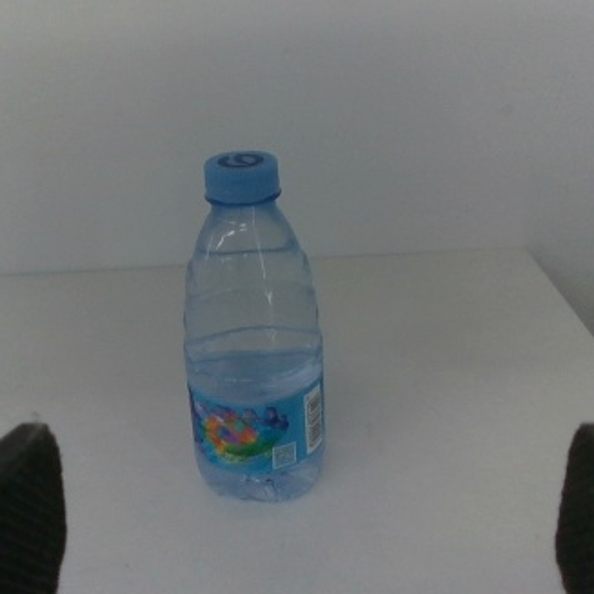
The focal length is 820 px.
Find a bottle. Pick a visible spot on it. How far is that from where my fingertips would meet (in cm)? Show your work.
Where the fingertips would meet: pixel (315, 485), depth ≈ 11.9 cm
Bottle: pixel (251, 300), depth ≈ 35.8 cm
Forward = object depth − fingertip depth = 35.8 − 11.9 = 23.9 cm
Right of the fingertips ≈ -1.4 cm
Down from the fingertips ≈ -1.7 cm
Straight-line distance = √(forward² + right² + down²) = √(23.9² + (-1.4)² + (-1.7)²) = 24.0 cm
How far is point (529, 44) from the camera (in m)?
0.597
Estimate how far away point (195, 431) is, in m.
0.396
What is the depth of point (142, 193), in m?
0.644
